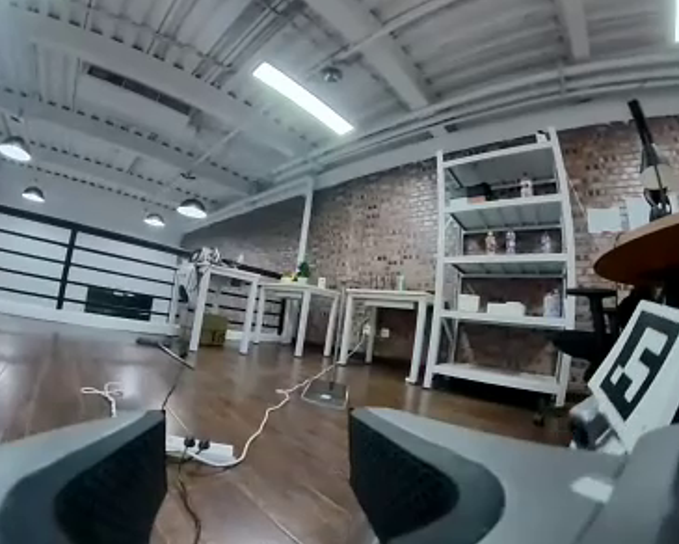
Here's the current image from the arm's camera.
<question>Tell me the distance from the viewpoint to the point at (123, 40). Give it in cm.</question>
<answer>about 181.7 centimeters</answer>
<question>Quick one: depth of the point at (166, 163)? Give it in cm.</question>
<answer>about 389.6 centimeters</answer>
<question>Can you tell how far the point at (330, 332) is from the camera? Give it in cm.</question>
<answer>about 319.5 centimeters</answer>
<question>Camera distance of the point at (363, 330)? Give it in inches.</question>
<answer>about 130.2 inches</answer>
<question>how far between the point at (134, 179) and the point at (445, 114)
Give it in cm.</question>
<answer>about 579.7 centimeters</answer>
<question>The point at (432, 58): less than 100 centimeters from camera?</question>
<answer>nope</answer>
